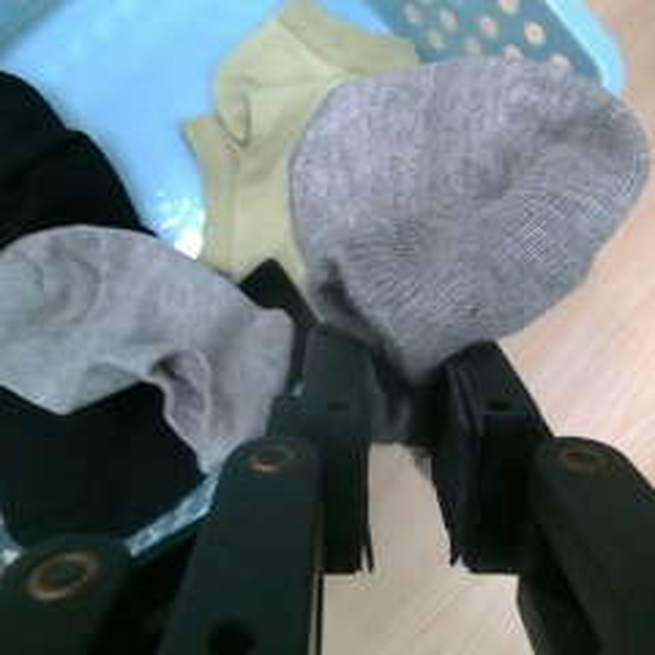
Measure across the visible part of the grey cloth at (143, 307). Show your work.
Real size ≈ 6.4 cm
Edges: (111, 393), (168, 245)
Apparent size = √((168 − 111)² + (393 − 245)²) = 159 px
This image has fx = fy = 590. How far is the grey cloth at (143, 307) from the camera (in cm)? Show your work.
Distance = focal length × real size / apparent size = 590 × 6.4 / 159 = 23.7 cm
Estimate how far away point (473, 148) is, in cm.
10.5
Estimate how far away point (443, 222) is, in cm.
10.1
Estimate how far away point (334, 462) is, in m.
0.079
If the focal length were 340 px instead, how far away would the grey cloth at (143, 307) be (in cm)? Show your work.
Distance = focal length × real size / apparent size = 340 × 6.4 / 159 = 13.7 cm
